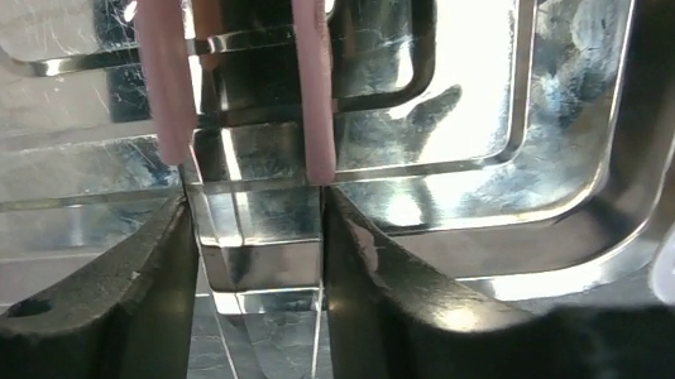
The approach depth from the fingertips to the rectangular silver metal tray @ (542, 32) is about 0.016 m.
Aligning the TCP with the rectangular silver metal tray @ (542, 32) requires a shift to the right.
